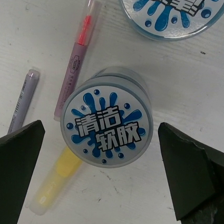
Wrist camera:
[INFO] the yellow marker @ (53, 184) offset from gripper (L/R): left by 2.2 inches
